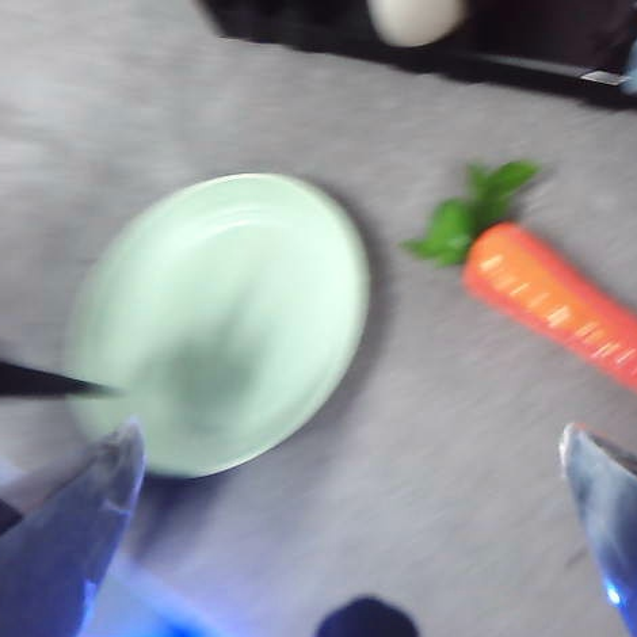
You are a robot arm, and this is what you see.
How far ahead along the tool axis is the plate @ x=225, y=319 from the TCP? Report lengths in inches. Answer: approximately 10.3 inches
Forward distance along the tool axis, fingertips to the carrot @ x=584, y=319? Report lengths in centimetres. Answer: approximately 17.2 centimetres
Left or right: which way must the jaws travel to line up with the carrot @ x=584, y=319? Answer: right
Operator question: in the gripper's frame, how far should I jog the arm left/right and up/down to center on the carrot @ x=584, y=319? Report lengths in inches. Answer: right: 4.5 inches; down: 1.5 inches
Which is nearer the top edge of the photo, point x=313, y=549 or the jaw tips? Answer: the jaw tips
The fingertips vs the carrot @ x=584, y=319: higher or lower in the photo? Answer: lower
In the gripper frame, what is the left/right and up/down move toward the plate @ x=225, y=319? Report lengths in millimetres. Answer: left: 87 millimetres; down: 71 millimetres
